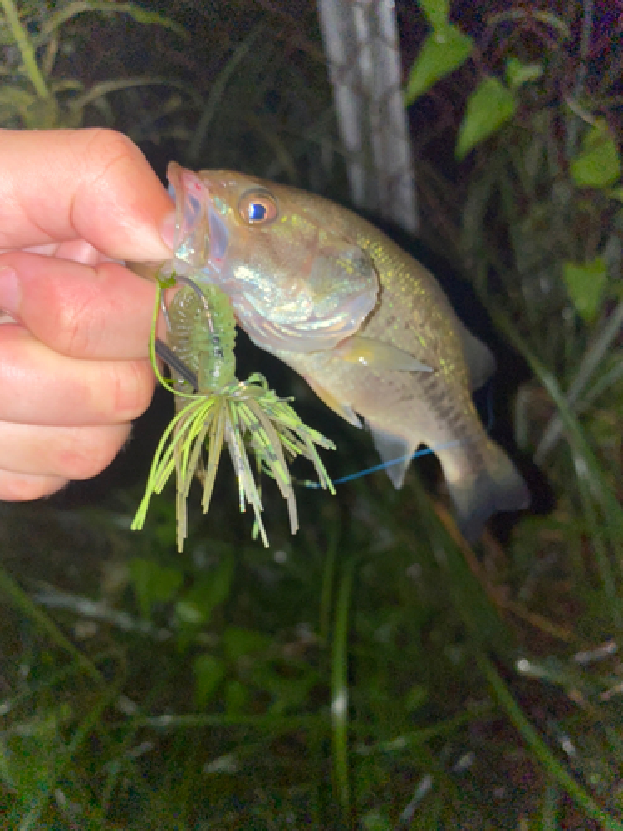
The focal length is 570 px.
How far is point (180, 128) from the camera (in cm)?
21.3
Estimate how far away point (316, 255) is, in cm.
18.6
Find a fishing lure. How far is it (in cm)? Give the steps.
Position in the image: (221, 411)
Endpoints: (171, 275), (268, 544)
Apparent span = √((268 - 171)² + (544 - 275)²) = 286 px
True span ≈ 9.2 cm
Distance from the camera = focal length × true span / apparent span = 570 × 9.2 / 286 = 18.3 cm
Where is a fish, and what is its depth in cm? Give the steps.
Position in the image: (351, 326)
Endpoints: (171, 163), (527, 502)
Apparent span = √((527 - 171)² + (502 - 163)²) = 492 px
True span ≈ 16.7 cm
Distance from the camera = focal length × true span / apparent span = 570 × 16.7 / 492 = 19.3 cm
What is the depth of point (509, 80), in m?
0.274
